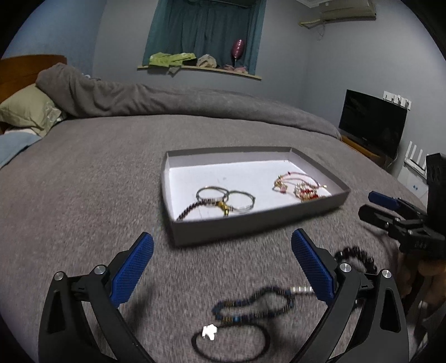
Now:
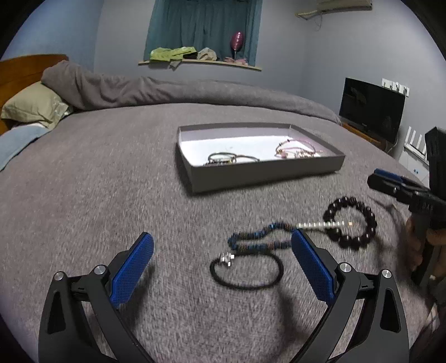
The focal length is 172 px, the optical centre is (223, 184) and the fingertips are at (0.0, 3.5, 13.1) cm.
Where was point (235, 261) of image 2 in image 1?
[219, 333]
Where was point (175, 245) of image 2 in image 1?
[155, 311]
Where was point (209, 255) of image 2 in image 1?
[191, 327]
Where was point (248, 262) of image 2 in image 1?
[233, 334]
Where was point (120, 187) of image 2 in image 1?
[98, 229]
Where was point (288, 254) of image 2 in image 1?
[277, 323]
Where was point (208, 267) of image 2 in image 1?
[190, 339]
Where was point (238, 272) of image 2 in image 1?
[221, 345]
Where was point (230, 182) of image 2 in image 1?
[219, 234]
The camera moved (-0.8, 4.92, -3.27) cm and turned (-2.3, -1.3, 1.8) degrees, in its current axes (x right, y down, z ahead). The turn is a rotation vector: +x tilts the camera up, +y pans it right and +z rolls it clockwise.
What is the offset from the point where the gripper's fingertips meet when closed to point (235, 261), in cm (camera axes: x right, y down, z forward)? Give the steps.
Same point in image 1: (219, 333)
Lens distortion: too large to triangulate
Estimated depth ≈ 13.6 cm
Right of the camera ≈ 1.0 cm
Down from the camera ≈ 6.5 cm
Offset = (right, down, depth) - fingertips = (1.0, 6.5, 13.6) - (0.0, 3.5, 13.1) = (1.0, 3.0, 0.5) cm
Between the fingers? no
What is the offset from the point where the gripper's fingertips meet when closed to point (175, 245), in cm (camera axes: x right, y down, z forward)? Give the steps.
Same point in image 1: (155, 311)
Lens distortion: too large to triangulate
Estimated depth ≈ 14.4 cm
Right of the camera ≈ -4.3 cm
Down from the camera ≈ 5.5 cm
Offset = (right, down, depth) - fingertips = (-4.3, 5.5, 14.4) - (0.0, 3.5, 13.1) = (-4.3, 2.0, 1.3) cm
Between the fingers? no
